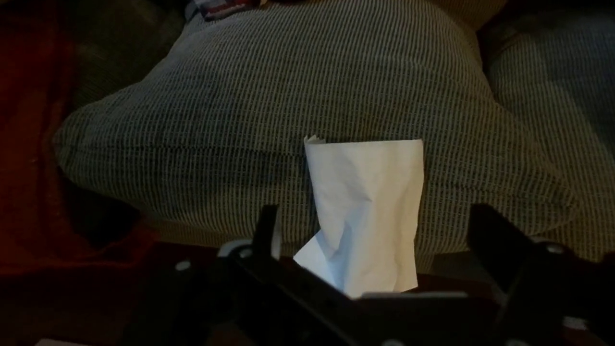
Between the spot at pixel 522,106 and the spot at pixel 360,253, the one more in the foreground is the spot at pixel 360,253.
The napkin seen at 368,202 appears at a camera distance of 332 millimeters.
The actual distance between the spot at pixel 195,216 and the napkin seen at 368,202 is close to 197 millimeters.
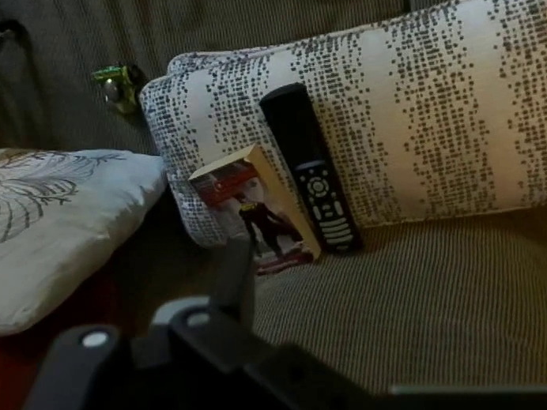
Between the spot at pixel 221,351 and the book seen at 261,212, the one more in the foreground is the spot at pixel 221,351.
The cushion seen at 441,114 appears at a camera distance of 665 millimeters.
The actual distance between the book seen at 261,212 and the black remote seen at 312,164 is close to 98 millimeters.
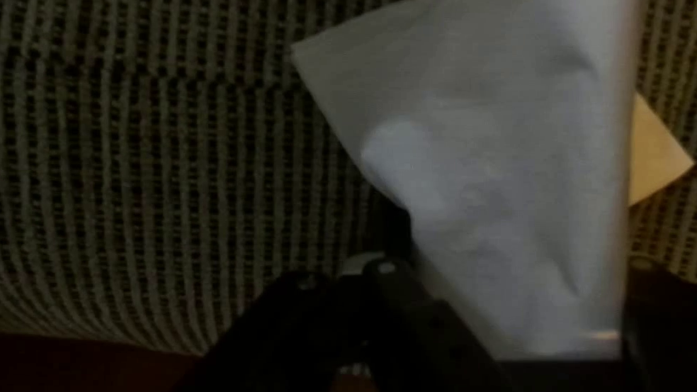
Between the napkin seen at 501,98 and the ribbed couch pillow seen at 147,147, the one more in the foreground is the napkin.
The spot at pixel 401,174 appears at a camera distance of 131 millimeters.
The actual distance between the ribbed couch pillow seen at 147,147 and the napkin seen at 501,98 is close to 92 millimeters.
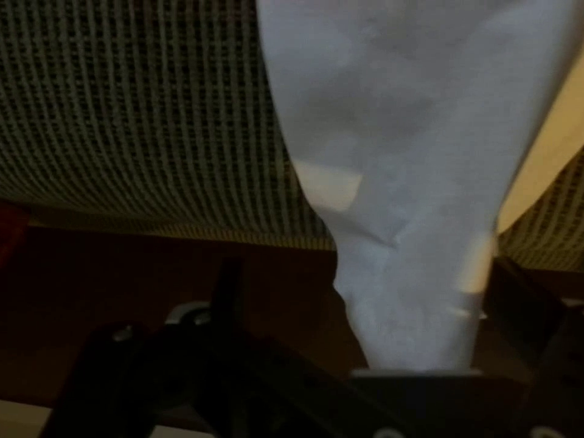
Between the spot at pixel 47,129 and the spot at pixel 364,103, the one more in the foreground is the spot at pixel 364,103.
The napkin seen at 413,182 appears at a camera distance of 159 millimeters.
The actual distance between the spot at pixel 364,103 and the napkin seen at 413,182 is close to 33 millimeters.
